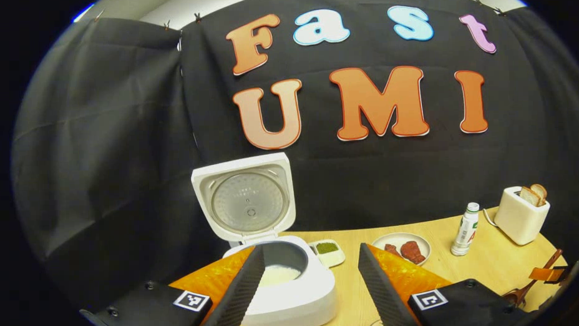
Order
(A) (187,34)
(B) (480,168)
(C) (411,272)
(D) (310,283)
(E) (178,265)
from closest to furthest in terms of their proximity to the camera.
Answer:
1. (C) (411,272)
2. (D) (310,283)
3. (B) (480,168)
4. (E) (178,265)
5. (A) (187,34)

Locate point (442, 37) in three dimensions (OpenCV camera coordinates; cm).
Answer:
(57.3, -57.1, 45.0)

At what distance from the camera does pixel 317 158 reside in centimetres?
78.2

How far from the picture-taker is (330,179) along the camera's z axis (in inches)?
30.82

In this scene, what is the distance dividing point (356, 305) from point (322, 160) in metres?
0.590

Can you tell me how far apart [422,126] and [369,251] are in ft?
2.181

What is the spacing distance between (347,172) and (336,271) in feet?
1.381

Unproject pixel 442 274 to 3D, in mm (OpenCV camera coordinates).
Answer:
(417, 357, 349)

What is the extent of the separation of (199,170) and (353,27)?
770 mm

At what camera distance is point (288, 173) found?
0.482 meters

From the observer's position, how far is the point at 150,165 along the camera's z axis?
0.682 meters

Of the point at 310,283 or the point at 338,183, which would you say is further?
the point at 338,183

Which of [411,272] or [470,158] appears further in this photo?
[470,158]

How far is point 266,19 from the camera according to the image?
0.692m

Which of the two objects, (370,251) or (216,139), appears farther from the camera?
(216,139)

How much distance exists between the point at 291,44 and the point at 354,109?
1.337ft

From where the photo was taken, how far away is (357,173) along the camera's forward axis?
2.404ft

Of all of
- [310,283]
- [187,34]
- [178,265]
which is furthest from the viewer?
[187,34]

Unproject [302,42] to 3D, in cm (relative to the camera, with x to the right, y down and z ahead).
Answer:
(4.0, -55.4, 66.8)

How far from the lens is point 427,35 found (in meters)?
0.471

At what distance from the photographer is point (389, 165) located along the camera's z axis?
0.677 meters

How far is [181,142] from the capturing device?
881mm

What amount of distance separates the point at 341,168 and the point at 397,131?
26.9 centimetres
